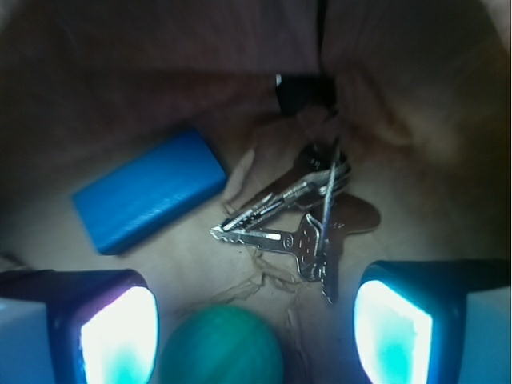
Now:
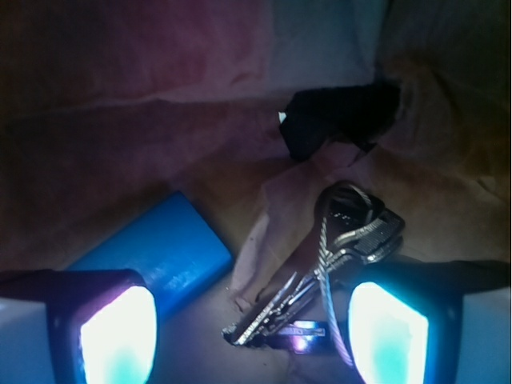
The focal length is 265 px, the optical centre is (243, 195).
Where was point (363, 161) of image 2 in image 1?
[332, 121]
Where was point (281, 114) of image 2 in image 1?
[277, 78]
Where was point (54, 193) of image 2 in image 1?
[105, 119]
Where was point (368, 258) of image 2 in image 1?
[320, 190]
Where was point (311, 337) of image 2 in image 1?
[271, 239]
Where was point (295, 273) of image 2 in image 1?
[270, 194]
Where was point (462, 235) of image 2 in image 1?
[395, 185]
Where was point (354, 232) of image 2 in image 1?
[316, 172]
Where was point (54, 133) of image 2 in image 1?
[111, 75]
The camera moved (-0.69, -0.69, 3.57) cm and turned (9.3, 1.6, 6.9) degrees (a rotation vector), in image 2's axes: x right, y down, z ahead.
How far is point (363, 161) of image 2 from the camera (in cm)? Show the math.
Match in image 1: (332, 121)
Lens distortion: small
Corrected for the turn = (332, 121) rotated by (-9.3, -1.6, -6.9) degrees = (314, 157)
Shift in x = 314 − 363 = -49 px
Pixels from centre = 314 − 243 = 71 px
Depth = (focal length × move right − pixels from centre × move ahead) / shift = (265 × (-0.69) − 71 × 3.57) / (-49) = (-182.85 − 253.47) / (-49) = -436.32 / (-49) = 8.9 cm
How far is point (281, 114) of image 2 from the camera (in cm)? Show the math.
Match in image 1: (277, 78)
Lens distortion: small
Corrected for the turn = (277, 78) rotated by (-9.3, -1.6, -6.9) degrees = (257, 124)
Shift in x = 257 − 281 = -24 px
Pixels from centre = 257 − 243 = 14 px
Depth = (focal length × move right − pixels from centre × move ahead) / shift = (265 × (-0.69) − 14 × 3.57) / (-24) = (-182.85 − 49.98) / (-24) = -232.83 / (-24) = 9.7 cm
